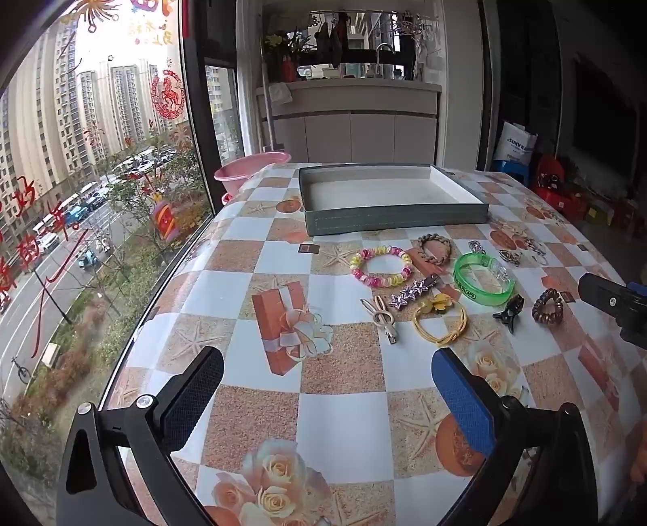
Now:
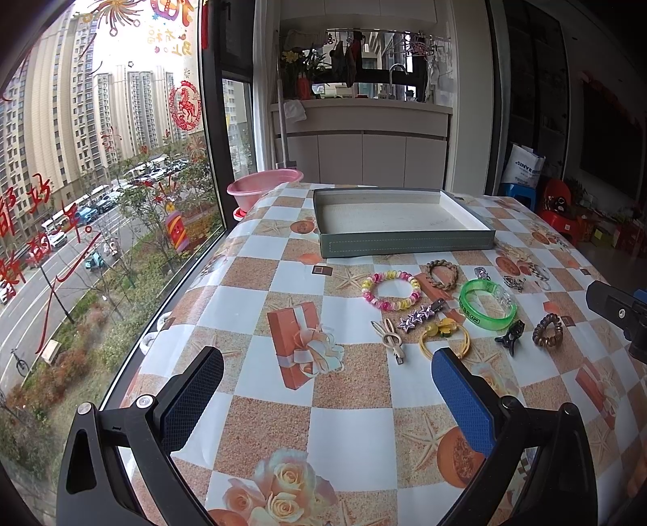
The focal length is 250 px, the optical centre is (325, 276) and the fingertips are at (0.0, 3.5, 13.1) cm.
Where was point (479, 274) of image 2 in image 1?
[474, 248]
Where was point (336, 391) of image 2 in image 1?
[325, 374]
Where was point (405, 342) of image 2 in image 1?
[398, 321]
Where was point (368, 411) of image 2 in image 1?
[359, 396]
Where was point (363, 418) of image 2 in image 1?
[355, 403]
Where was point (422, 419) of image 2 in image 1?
[418, 403]
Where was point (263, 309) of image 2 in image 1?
[248, 292]
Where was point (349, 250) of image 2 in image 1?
[336, 226]
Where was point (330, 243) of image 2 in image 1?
[316, 220]
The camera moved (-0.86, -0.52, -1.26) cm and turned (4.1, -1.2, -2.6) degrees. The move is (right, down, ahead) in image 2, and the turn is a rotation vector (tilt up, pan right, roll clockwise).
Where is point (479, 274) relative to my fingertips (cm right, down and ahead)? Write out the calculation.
In image 1: (474, 248)
Lens distortion: too large to triangulate
Estimated depth ≈ 28.7 cm
Right of the camera ≈ 20.4 cm
Down from the camera ≈ -0.2 cm
From the fingertips = (right, down, depth) − fingertips = (20.4, -0.2, 28.7) − (0.0, 3.5, 13.1) = (20.4, -3.7, 15.6) cm
Would the fingertips close on that exact spot? no
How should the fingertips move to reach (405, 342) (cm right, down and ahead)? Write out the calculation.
In image 1: (398, 321)
Lens distortion: small
Corrected for the turn = (398, 321) rotated by (-4.1, 1.2, 2.6) degrees = (402, 344)
Shift in x = 402 − 405 = -3 px, too small to triangulate
Estimated depth ≈ 22.2 cm
Right of the camera ≈ 7.6 cm
Down from the camera ≈ 6.3 cm
From the fingertips = (right, down, depth) − fingertips = (7.6, 6.3, 22.2) − (0.0, 3.5, 13.1) = (7.6, 2.8, 9.1) cm
Would the fingertips close on that exact spot? no
